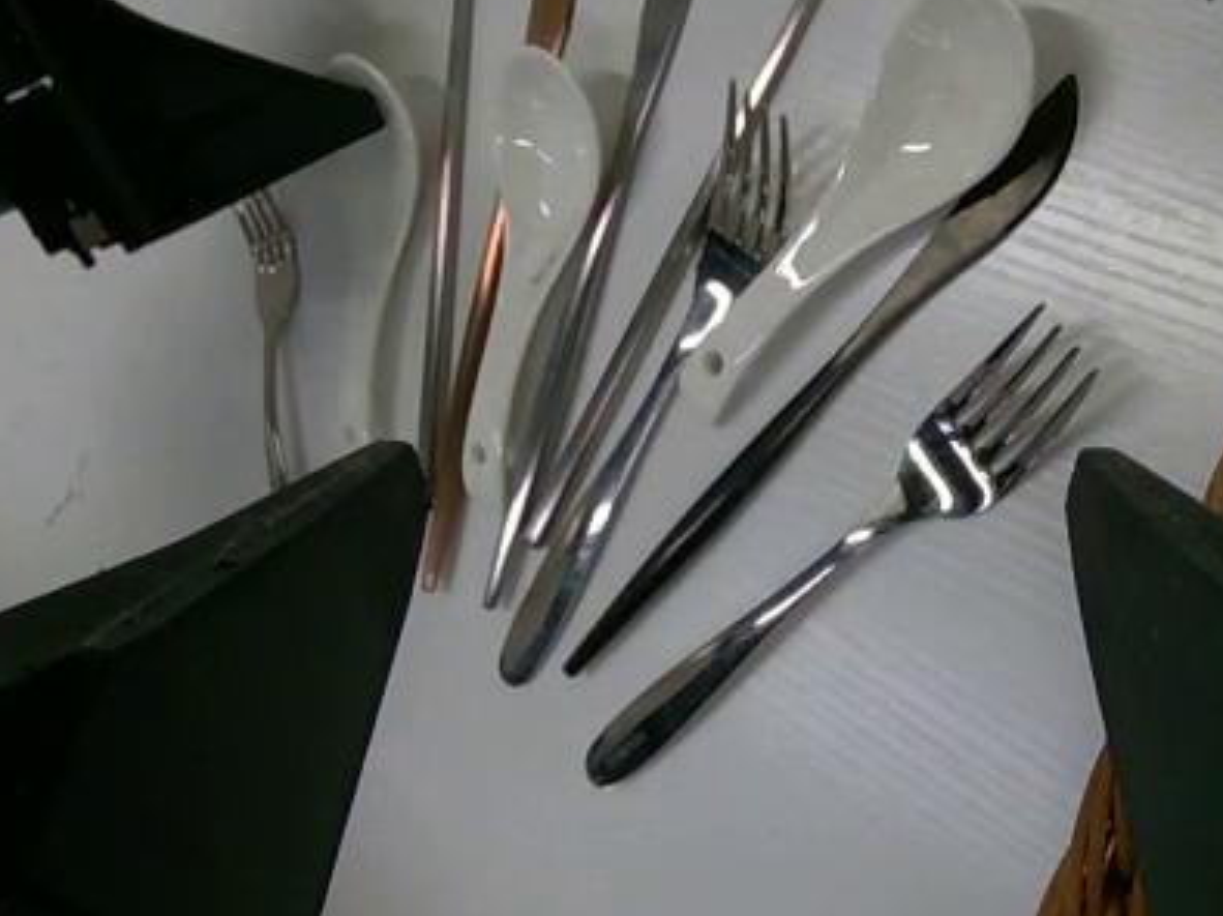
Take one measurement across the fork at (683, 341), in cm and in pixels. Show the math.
Real size ≈ 15.0 cm
Endpoints: (570, 617), (771, 128)
Size in pixels = √((771 - 570)² + (617 - 128)²) = 529 px
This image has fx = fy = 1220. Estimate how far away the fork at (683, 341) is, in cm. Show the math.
Depth = focal length · real size / size in pixels = 1220 · 15.0 / 529 = 34.6 cm
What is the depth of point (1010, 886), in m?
0.280
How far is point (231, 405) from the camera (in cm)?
43.7
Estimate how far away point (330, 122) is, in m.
0.375
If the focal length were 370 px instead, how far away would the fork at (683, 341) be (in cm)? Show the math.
Depth = focal length · real size / size in pixels = 370 · 15.0 / 529 = 10.5 cm
